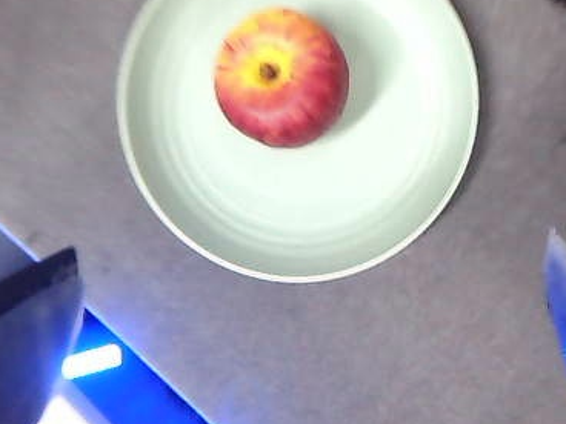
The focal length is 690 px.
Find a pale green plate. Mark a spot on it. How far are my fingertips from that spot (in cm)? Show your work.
Where the fingertips would meet: pixel (319, 268), depth ≈ 13.4 cm
Pale green plate: pixel (323, 209), depth ≈ 39.8 cm
Forward = object depth - fingertip depth = 39.8 - 13.4 = 26.4 cm
Right of the fingertips ≈ 0.2 cm
Down from the fingertips ≈ 1.8 cm
Distance = √(forward² + right² + down²) = √(26.4² + 0.2² + 1.8²) = 26.5 cm
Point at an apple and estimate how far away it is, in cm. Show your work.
Pixel: (282, 68)
Opposite edges: (222, 48), (342, 108)
Span in pixels = √((342 - 222)² + (108 - 48)²) = 134 px
Actual span ≈ 6.7 cm
Distance from the camera = focal length · actual span / span in pixels = 690 · 6.7 / 134 = 34.5 cm
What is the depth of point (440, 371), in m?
0.392
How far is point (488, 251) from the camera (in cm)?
39.9
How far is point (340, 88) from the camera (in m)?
0.349
